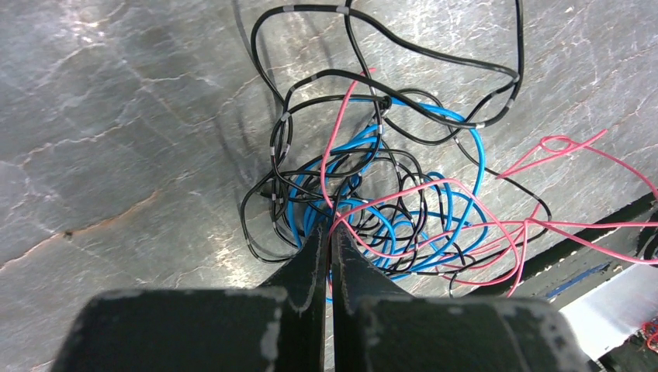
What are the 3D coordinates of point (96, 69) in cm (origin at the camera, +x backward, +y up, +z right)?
(-8.6, 3.0, -6.2)

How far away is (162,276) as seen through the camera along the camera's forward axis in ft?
0.429

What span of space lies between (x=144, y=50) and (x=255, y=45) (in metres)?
0.030

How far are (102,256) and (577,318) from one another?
551 millimetres

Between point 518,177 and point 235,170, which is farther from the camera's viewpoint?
point 518,177

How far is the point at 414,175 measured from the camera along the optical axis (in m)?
0.154

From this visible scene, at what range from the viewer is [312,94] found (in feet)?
0.377

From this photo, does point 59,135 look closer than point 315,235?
Yes

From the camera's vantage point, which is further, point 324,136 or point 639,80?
point 639,80

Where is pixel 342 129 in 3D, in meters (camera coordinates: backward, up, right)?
(-0.128, 0.022, 0.003)

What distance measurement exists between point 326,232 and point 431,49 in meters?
0.079

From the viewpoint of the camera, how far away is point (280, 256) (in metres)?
0.152

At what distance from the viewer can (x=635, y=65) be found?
0.609ft

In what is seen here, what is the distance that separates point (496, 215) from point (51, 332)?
23.1 cm

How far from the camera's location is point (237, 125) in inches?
4.32

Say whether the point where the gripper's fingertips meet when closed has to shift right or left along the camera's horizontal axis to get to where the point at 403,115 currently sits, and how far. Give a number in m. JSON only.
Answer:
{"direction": "right", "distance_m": 0.031}

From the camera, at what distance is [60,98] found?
0.282 ft

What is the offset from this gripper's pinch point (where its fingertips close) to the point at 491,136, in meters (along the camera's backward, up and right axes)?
(-0.018, 0.045, 0.081)

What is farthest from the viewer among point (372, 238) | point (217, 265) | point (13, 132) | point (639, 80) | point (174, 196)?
point (639, 80)

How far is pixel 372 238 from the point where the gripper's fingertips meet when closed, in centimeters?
2.7

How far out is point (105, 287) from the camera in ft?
0.403

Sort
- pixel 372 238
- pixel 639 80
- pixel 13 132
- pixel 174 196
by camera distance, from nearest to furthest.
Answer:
pixel 13 132 < pixel 174 196 < pixel 372 238 < pixel 639 80

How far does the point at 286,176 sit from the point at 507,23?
107mm

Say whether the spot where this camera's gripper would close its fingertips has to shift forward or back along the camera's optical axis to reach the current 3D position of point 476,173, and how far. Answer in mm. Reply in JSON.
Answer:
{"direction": "forward", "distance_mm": 31}

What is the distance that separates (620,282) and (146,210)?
0.566 m

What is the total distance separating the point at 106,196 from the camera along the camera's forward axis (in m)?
0.105

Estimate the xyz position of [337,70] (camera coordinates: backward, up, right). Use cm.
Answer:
(-11.1, 3.8, 0.1)
